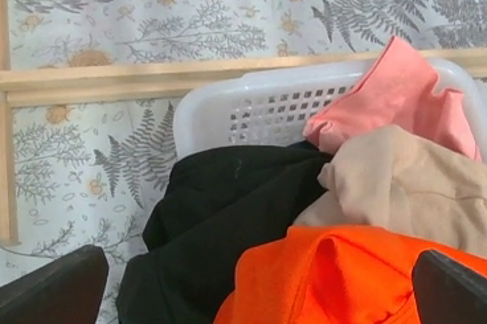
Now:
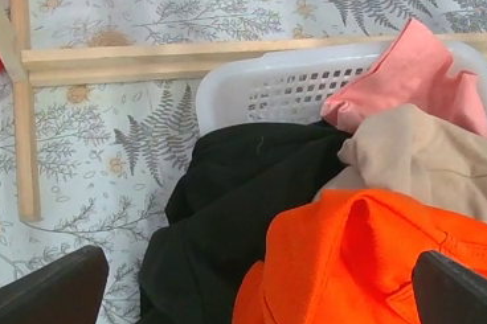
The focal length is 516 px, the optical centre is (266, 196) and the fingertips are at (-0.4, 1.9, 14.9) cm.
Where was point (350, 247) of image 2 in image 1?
[320, 285]
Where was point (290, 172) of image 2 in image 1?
[267, 199]
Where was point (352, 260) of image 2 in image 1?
[323, 296]
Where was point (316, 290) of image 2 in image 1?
out of view
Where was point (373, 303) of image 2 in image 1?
out of view
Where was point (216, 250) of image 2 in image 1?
[192, 279]
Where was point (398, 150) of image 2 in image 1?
[378, 175]
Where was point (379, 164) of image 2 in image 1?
[357, 191]
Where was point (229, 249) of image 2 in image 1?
[205, 278]
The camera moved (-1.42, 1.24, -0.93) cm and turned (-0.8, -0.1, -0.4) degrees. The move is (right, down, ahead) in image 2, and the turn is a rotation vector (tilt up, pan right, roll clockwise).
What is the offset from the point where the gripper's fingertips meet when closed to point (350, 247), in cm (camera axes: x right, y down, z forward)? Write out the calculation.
Match in image 1: (320, 285)
Lens distortion: small
Corrected for the turn = (320, 285) rotated by (0.8, 0.1, 0.4) degrees = (320, 278)
Shift in y = 278 - 247 = 31 px
Pixels from centre = 278 - 196 = 82 px
Depth = (focal length * move down - pixels from centre * move ahead) / shift = (516 * 1.24 - 82 * (-0.93)) / 31 = (639.84 - (-76.26)) / 31 = 716.1 / 31 = 23.1 cm
Right of the camera = (x - centre x) * depth / focal length = (350 - 266) * 23.1 / 516 = 3.8 cm
Down from the camera = (y - centre y) * depth / focal length = (247 - 196) * 23.1 / 516 = 2.3 cm
Offset = (right, down, depth) - fingertips = (3.8, 2.3, 23.1) - (-0.4, 1.9, 14.9) = (4.2, 0.4, 8.2) cm
Is that point where the fingertips would close? no
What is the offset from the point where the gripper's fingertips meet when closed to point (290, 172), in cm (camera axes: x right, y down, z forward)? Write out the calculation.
Match in image 1: (267, 199)
Lens distortion: small
Corrected for the turn = (267, 199) rotated by (0.8, 0.1, 0.4) degrees = (268, 192)
Shift in x = 268 - 290 = -22 px
Pixels from centre = 268 - 266 = 2 px
Depth = (focal length * move right - pixels from centre * move ahead) / shift = (516 * (-1.42) - 2 * (-0.93)) / (-22) = (-732.72 - (-1.86)) / (-22) = -730.86 / (-22) = 33.2 cm
Right of the camera = (x - centre x) * depth / focal length = (290 - 266) * 33.2 / 516 = 1.5 cm
Down from the camera = (y - centre y) * depth / focal length = (172 - 196) * 33.2 / 516 = -1.5 cm
Offset = (right, down, depth) - fingertips = (1.5, -1.5, 33.2) - (-0.4, 1.9, 14.9) = (1.9, -3.4, 18.3) cm
Is that point where the fingertips would close? no
